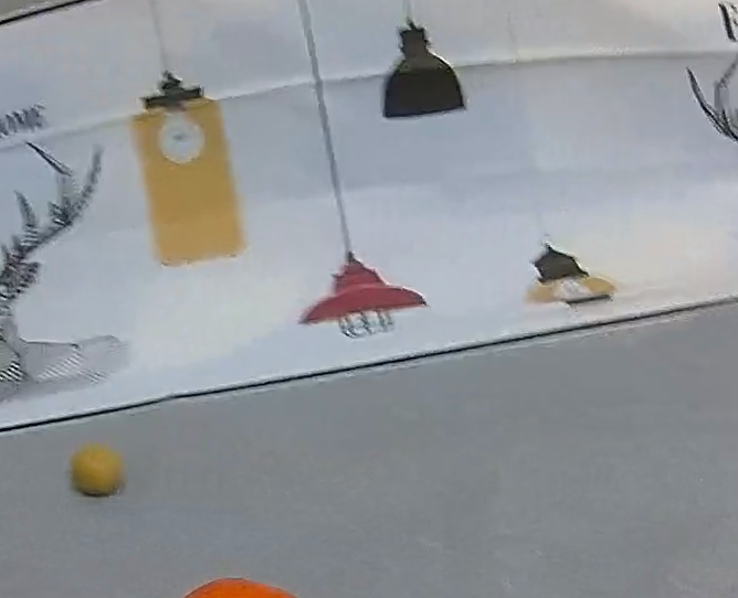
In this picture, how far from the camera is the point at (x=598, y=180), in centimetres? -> about 57.7 centimetres
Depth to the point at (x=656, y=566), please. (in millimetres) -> about 335 millimetres
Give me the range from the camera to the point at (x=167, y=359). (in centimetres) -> about 50.7 centimetres
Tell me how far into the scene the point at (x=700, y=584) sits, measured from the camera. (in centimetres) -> about 32.3 centimetres
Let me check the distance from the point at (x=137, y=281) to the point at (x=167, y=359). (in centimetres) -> about 7.1 centimetres
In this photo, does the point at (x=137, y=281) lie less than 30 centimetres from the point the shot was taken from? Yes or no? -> no
